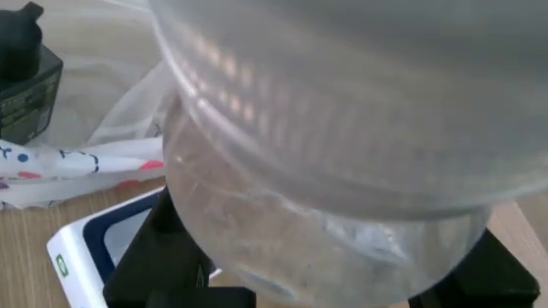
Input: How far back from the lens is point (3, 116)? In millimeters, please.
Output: ~218 millimeters
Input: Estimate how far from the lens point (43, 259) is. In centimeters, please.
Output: ~24.7 centimeters
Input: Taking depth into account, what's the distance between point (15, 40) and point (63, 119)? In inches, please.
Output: ~5.2 inches
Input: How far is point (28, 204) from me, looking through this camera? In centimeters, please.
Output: ~23.7 centimeters
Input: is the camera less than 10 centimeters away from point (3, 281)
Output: No
